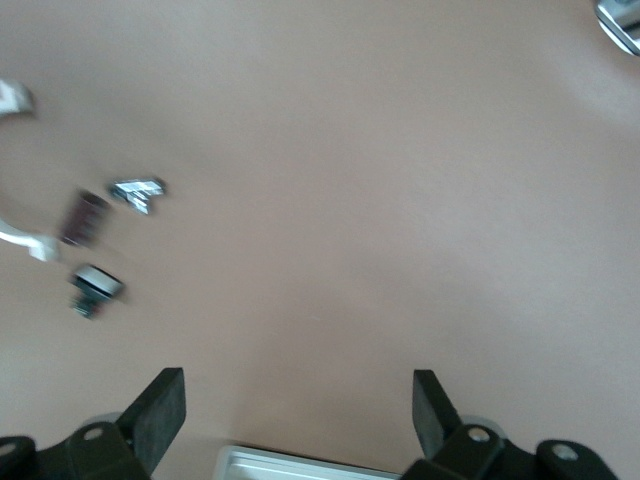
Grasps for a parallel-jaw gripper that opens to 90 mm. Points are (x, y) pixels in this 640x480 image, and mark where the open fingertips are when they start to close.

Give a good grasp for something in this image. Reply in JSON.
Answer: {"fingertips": [[131, 170], [149, 221]]}

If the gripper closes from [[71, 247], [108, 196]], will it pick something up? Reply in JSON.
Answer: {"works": true}

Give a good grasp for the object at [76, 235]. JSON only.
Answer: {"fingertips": [[68, 211], [105, 231]]}

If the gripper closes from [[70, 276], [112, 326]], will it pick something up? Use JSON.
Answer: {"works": true}

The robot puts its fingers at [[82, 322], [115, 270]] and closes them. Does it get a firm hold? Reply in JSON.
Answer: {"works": true}

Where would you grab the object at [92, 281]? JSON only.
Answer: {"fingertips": [[83, 319], [114, 272]]}

